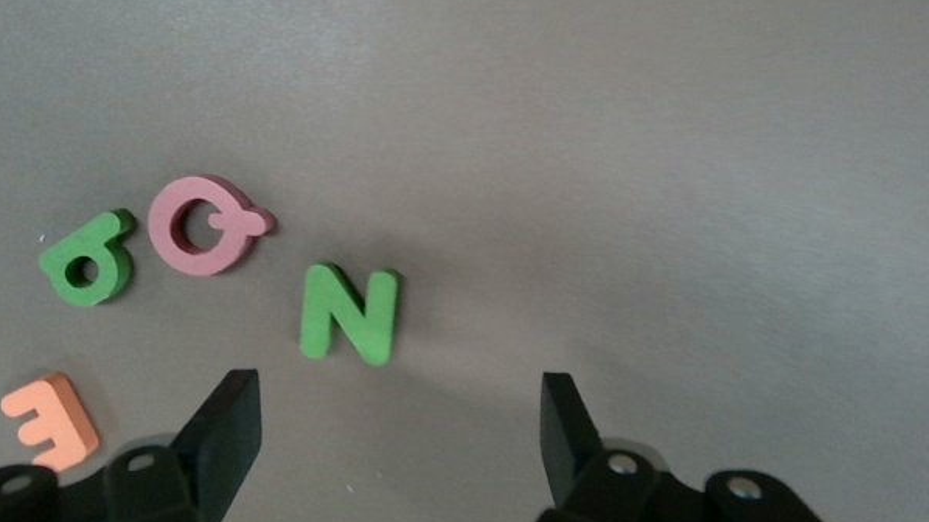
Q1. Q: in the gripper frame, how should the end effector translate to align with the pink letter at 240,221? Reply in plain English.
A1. The move is 54 millimetres left and 49 millimetres up.

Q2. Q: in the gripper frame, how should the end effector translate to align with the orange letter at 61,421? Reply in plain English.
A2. The move is 119 millimetres left and 22 millimetres down.

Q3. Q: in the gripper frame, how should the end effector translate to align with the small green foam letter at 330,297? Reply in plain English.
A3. The move is 25 millimetres left and 24 millimetres up.

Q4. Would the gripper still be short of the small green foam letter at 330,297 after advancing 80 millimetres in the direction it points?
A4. no

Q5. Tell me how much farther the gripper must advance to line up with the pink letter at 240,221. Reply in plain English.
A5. Roughly 36 millimetres ahead of the tips.

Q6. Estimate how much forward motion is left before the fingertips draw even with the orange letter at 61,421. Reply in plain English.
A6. 39 millimetres from the fingertips.

